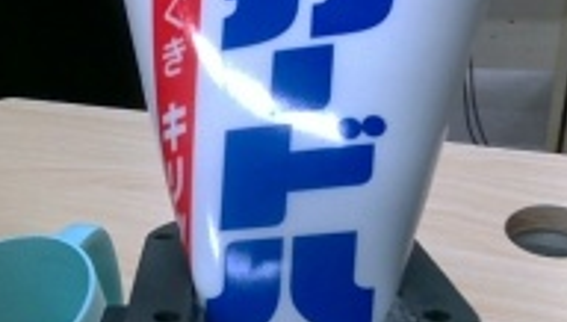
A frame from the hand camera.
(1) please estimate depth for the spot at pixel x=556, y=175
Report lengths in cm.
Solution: About 43.0 cm.
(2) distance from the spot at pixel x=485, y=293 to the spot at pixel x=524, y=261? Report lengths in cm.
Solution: ~3.5 cm
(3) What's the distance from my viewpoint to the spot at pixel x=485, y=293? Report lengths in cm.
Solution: It's 34.5 cm away.
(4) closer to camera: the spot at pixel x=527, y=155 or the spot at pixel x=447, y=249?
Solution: The spot at pixel x=447, y=249, I think.
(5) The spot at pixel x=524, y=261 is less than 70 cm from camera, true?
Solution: Yes
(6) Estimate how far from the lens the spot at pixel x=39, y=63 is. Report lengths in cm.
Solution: Approximately 115.7 cm.
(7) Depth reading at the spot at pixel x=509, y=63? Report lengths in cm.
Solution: It's roughly 145.3 cm from the lens.
